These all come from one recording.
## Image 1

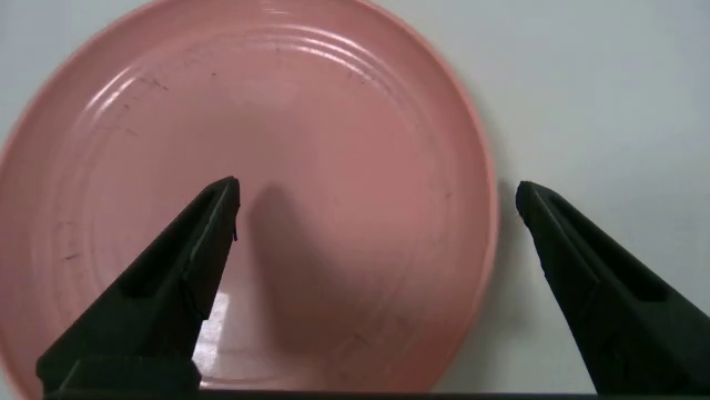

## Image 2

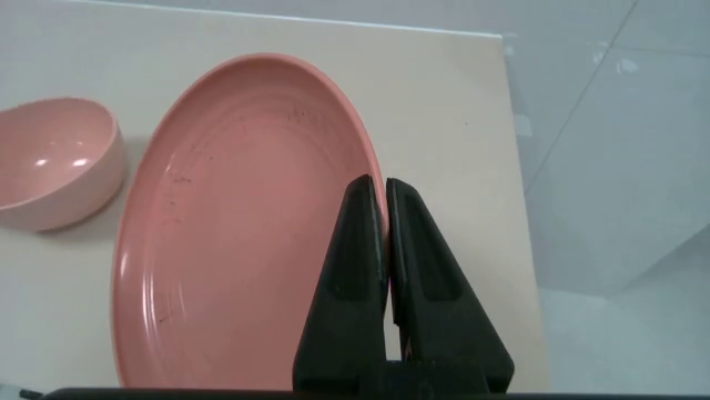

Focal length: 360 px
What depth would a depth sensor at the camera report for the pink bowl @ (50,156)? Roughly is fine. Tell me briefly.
Somewhere near 38 cm.
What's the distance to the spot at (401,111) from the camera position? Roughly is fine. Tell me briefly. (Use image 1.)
Looks like 15 cm.
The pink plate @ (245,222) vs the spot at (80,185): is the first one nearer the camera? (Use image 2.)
yep
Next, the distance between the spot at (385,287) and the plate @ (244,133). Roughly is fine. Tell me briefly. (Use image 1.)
9 cm or so.
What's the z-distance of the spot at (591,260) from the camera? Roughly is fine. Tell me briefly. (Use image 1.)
8 cm or so.
